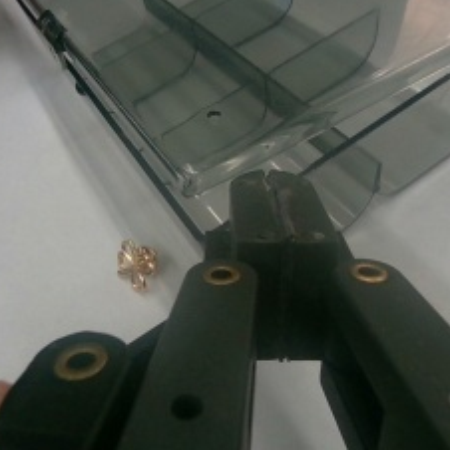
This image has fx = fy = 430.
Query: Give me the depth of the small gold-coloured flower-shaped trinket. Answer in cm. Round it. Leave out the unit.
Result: 15
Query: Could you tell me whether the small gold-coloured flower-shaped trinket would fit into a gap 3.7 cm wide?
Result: Yes
